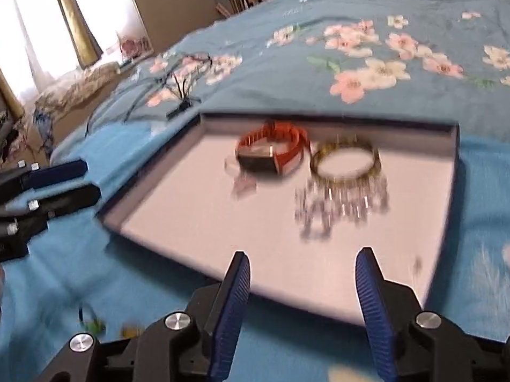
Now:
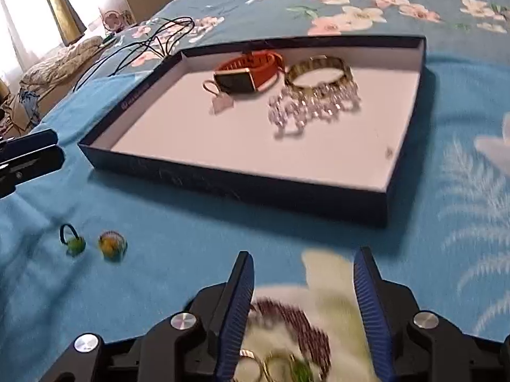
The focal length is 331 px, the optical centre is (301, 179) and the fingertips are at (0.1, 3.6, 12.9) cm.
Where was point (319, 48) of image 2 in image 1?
[347, 126]
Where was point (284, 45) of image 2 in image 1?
[309, 120]
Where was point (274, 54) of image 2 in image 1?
[299, 130]
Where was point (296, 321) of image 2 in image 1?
out of view
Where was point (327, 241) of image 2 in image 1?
[352, 359]
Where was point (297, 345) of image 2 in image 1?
out of view
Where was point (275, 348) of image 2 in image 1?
out of view
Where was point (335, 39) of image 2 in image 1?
[364, 119]
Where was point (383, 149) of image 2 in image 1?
[412, 259]
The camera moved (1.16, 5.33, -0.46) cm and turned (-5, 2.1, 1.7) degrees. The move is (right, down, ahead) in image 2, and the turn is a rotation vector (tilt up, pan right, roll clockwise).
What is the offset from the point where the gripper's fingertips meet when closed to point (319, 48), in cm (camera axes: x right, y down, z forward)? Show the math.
Match in image 1: (347, 126)
Lens distortion: too large to triangulate
Depth by eye ~ 30.9 cm
Right of the camera ~ 1.8 cm
Down from the camera ~ -13.0 cm
From the fingertips = (right, down, depth) - fingertips = (1.8, -13.0, 30.9) - (0.1, 3.6, 12.9) = (1.7, -16.6, 18.0) cm
Would the fingertips close on that exact spot? no
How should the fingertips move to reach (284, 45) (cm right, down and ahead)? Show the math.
Match in image 1: (309, 120)
Lens distortion: too large to triangulate
Depth by eye ~ 32.3 cm
Right of the camera ~ -1.8 cm
Down from the camera ~ -13.9 cm
From the fingertips = (right, down, depth) - fingertips = (-1.8, -13.9, 32.3) - (0.1, 3.6, 12.9) = (-1.9, -17.5, 19.4) cm
Would the fingertips close on that exact spot? no
